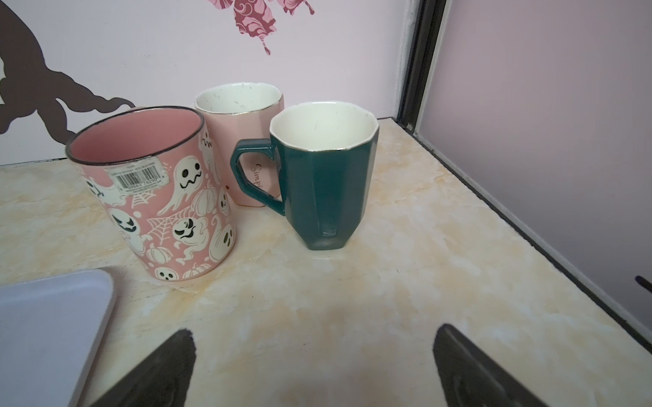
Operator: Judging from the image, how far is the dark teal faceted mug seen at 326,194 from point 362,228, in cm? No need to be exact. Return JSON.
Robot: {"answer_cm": 9}
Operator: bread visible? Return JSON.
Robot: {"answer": false}
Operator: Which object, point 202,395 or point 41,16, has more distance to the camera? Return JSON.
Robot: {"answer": "point 41,16"}
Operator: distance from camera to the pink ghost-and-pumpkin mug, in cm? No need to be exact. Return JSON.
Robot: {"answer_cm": 17}
